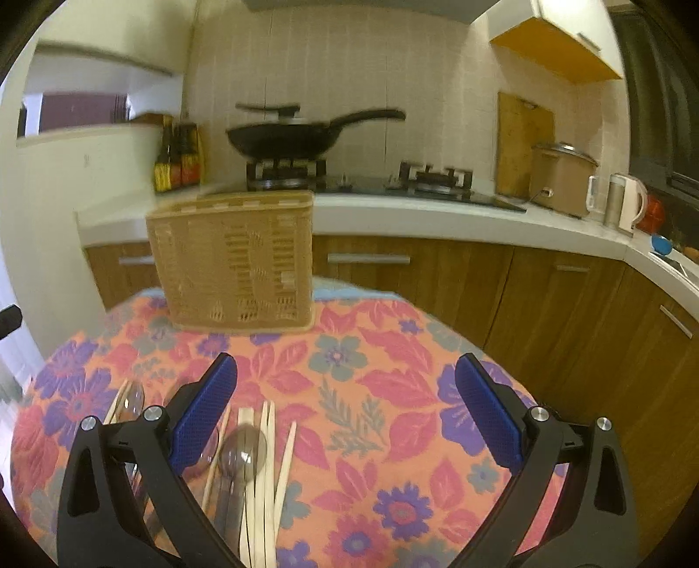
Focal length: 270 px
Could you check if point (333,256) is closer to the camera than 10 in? No
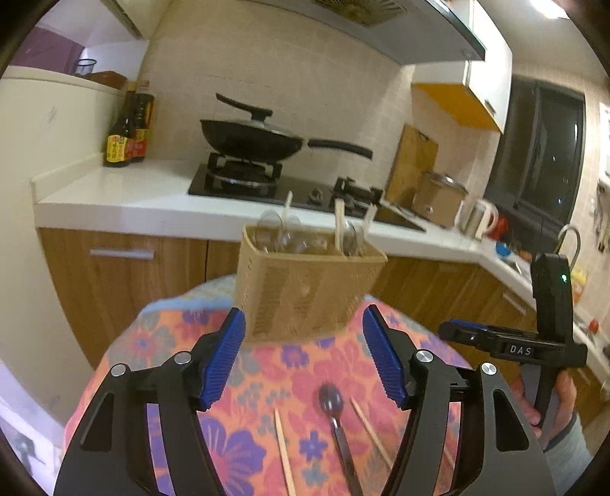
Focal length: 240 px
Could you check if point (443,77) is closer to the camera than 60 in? Yes
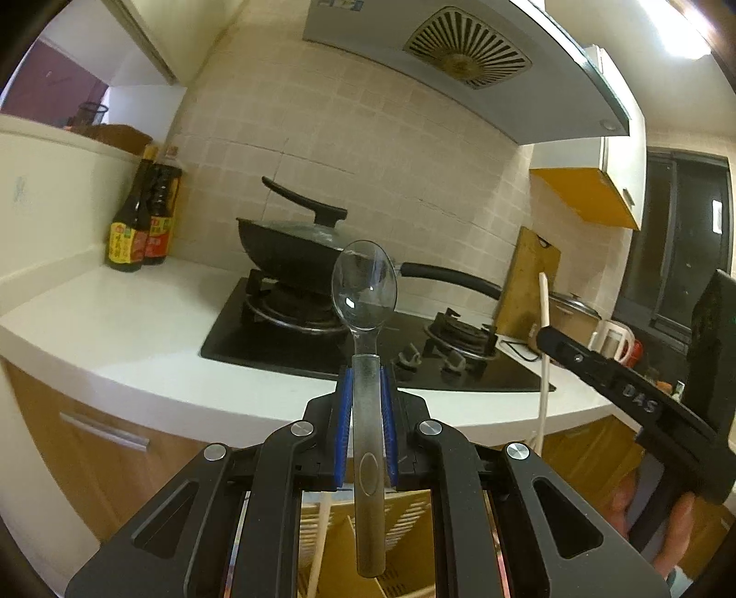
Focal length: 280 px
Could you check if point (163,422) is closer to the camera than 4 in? No
